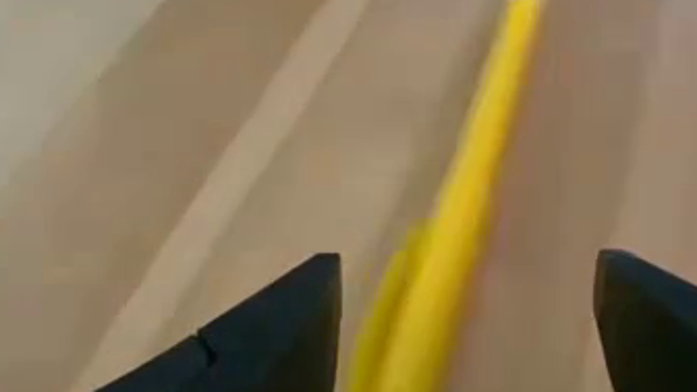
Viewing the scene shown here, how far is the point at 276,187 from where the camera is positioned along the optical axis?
170 mm

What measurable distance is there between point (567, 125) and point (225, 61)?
0.100m

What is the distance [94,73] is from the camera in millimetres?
203

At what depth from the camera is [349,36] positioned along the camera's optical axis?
0.654 ft

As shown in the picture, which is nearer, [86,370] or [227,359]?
[227,359]

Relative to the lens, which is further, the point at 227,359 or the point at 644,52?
the point at 644,52

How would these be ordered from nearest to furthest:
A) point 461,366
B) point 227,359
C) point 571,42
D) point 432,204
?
point 227,359
point 461,366
point 432,204
point 571,42

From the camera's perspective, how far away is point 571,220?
152mm

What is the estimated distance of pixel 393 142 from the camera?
0.569ft

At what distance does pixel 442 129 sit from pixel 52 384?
0.106 metres

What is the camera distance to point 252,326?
7.8cm

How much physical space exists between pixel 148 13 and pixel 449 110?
105 millimetres

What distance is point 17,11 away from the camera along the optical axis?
22.5 centimetres

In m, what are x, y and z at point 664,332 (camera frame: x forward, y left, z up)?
(0.079, -0.039, -0.017)

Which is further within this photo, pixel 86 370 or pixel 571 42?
pixel 571 42

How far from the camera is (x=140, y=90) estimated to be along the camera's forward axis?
19.7 centimetres

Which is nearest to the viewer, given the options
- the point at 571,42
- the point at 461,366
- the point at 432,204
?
the point at 461,366

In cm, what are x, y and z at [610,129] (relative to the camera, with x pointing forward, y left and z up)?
(16.6, -6.8, 1.7)

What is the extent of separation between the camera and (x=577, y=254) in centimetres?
14.8

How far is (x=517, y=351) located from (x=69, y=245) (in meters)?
0.108

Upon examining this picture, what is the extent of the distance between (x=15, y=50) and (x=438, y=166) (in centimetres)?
13.8

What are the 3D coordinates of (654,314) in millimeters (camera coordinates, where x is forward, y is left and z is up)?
(82, -39, -15)
